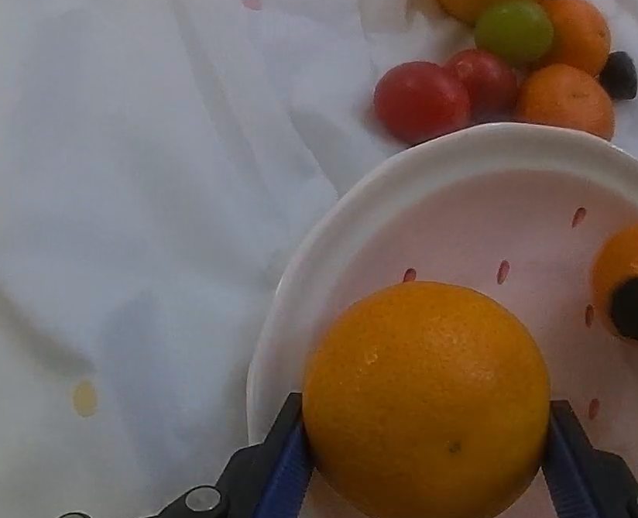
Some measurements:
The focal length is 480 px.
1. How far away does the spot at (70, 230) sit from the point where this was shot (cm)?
14 cm or so.
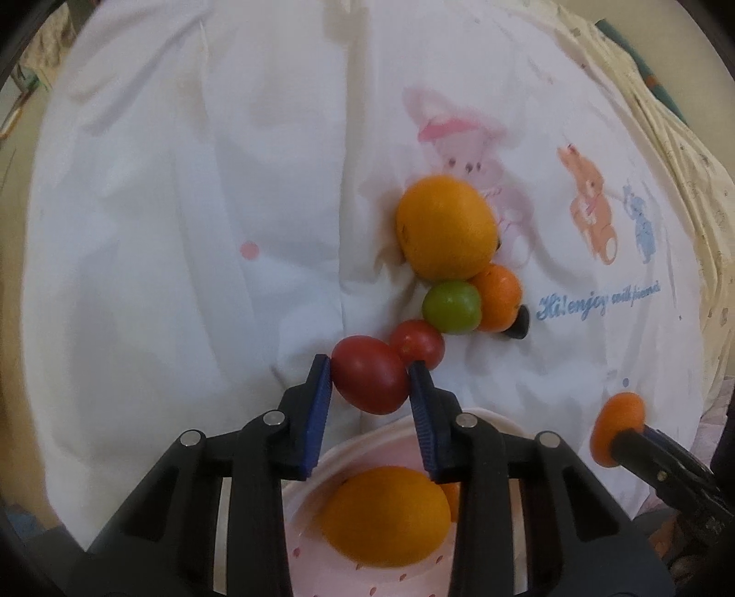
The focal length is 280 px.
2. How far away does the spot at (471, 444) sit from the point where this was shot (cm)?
7 cm or so.
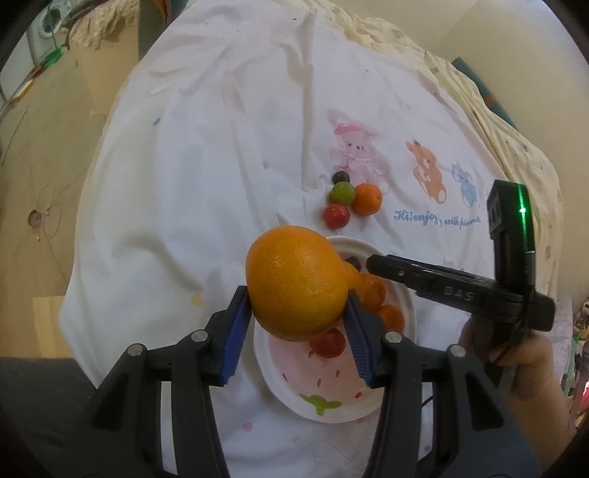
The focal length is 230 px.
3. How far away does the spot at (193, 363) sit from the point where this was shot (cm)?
6 cm or so.
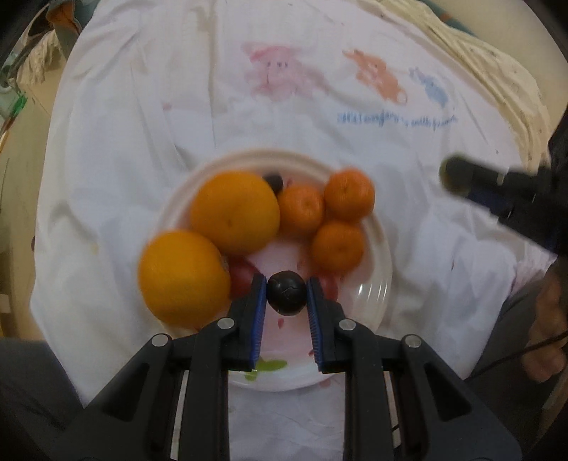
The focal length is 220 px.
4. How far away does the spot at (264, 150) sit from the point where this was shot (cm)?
18 cm or so.
